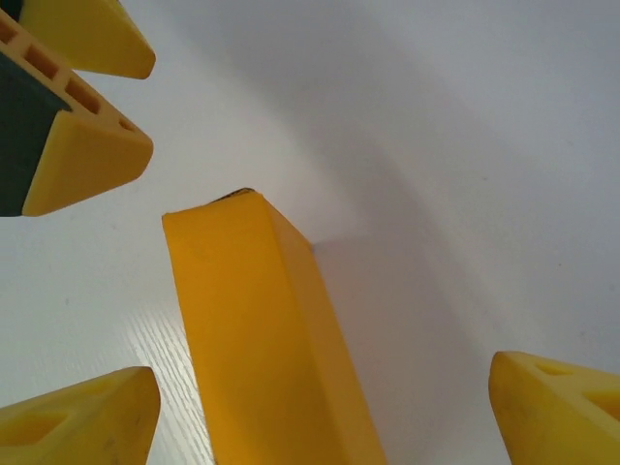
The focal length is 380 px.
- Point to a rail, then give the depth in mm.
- There isn't a rail in this view.
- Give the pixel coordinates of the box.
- 263,328
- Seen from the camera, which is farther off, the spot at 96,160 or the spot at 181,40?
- The spot at 181,40
